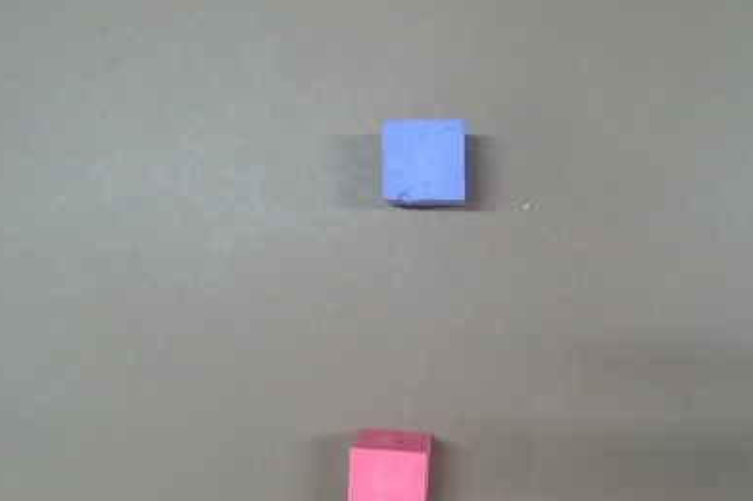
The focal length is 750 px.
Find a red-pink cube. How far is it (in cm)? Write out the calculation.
Location: (387, 471)
Opposite edges: (350, 473), (427, 480)
Span in the image = √((427 - 350)² + (480 - 473)²) = 77 px
True span ≈ 6.0 cm
Distance = focal length × true span / span in the image = 750 × 6.0 / 77 = 58.4 cm
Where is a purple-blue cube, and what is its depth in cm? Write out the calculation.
Location: (421, 150)
Opposite edges: (424, 119), (424, 204)
Span in the image = 204 - 119 = 85 px
True span ≈ 6.2 cm
Distance = focal length × true span / span in the image = 750 × 6.2 / 85 = 54.7 cm
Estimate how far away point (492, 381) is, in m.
0.63
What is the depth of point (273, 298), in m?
0.62
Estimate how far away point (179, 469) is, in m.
0.64
